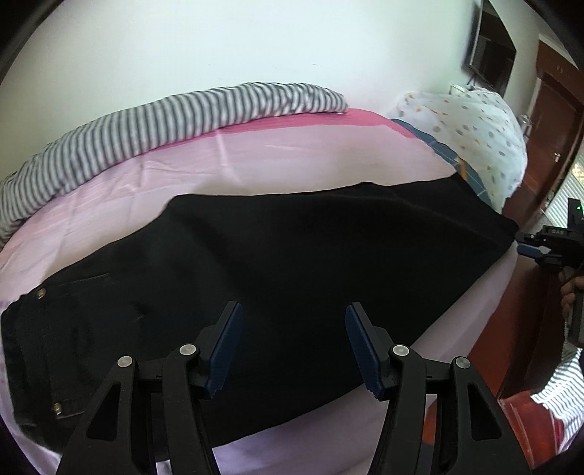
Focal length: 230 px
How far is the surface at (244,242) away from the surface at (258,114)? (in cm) approximately 34.8 centimeters
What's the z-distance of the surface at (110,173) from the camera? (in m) approximately 0.296 meters
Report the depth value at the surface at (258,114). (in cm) approximately 42.0 centimeters
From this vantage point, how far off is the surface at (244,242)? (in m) approximately 0.212 meters
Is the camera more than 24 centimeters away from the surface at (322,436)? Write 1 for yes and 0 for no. 0
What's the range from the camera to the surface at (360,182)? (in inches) approximately 12.5 inches
